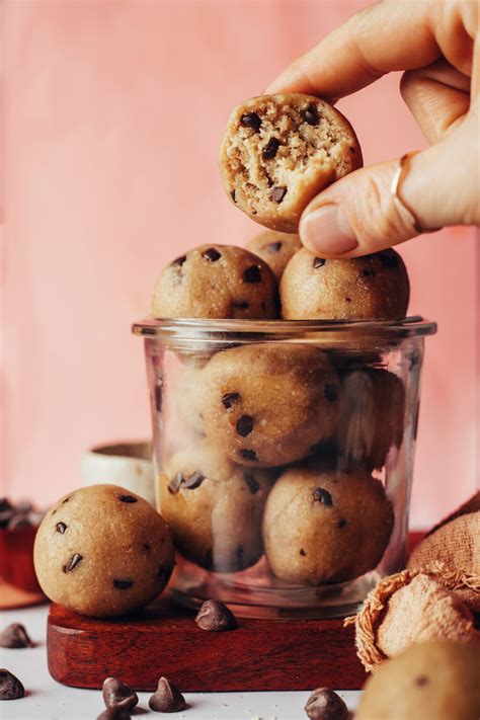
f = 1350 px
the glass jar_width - 3.4 inches
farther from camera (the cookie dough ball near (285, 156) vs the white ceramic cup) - the white ceramic cup
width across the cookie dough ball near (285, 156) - 1.6 inches
